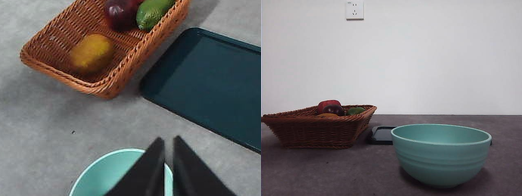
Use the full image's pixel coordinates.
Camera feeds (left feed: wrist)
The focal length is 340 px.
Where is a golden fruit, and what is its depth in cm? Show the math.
Position in the image: (91, 53)
Opposite edges: (75, 70), (108, 38)
Size in pixels = sqrt((108 - 75)^2 + (70 - 38)^2) = 46 px
True size: about 7.3 cm
Depth = focal length * true size / size in pixels = 340 * 7.3 / 46 = 54.0 cm
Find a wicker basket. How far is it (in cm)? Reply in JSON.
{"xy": [169, 21], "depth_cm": 53.2}
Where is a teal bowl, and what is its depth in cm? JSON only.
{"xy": [101, 185], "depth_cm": 39.9}
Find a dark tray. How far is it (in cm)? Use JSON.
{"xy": [245, 94], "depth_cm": 48.0}
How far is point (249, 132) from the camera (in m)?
0.438
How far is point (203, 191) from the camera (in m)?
0.084
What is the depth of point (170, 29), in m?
0.581
